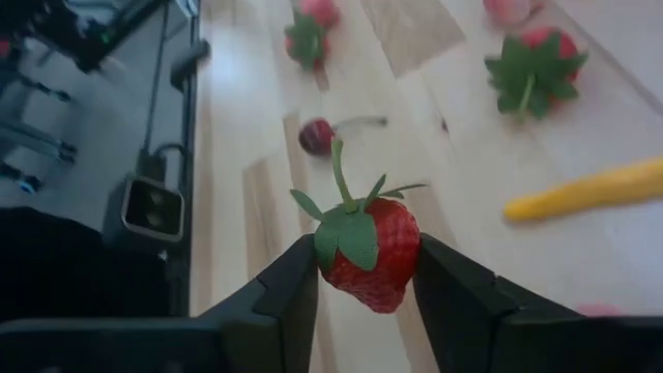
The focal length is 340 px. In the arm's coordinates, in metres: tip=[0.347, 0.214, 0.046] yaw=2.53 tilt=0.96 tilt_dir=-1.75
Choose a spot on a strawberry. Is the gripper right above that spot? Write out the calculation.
Strawberry: at (370, 254)
Where the gripper would land: (365, 245)
Gap right in the picture ~ 0.009 m
Gap up in the picture ~ -0.008 m
Picture right, in the arm's axes = (cos(yaw), sin(yaw)) = (cos(2.53), sin(2.53)) = (-0.819, 0.574)
Picture up, in the arm's axes = (-sin(yaw), cos(yaw)) = (-0.574, -0.819)
Move = gap right * picture right + gap up * picture up = 0.009 * (-0.819, 0.574) + (-0.008) * (-0.574, -0.819) = (-0.003, 0.012) m
Target = tip + move = (0.347, 0.214) + (-0.003, 0.012) = (0.344, 0.226) m
Length of the move = sqrt((-0.003)**2 + 0.012**2) = 0.012 m
Lined up (within 0.02 m)? 0.012 < 0.02, so yes
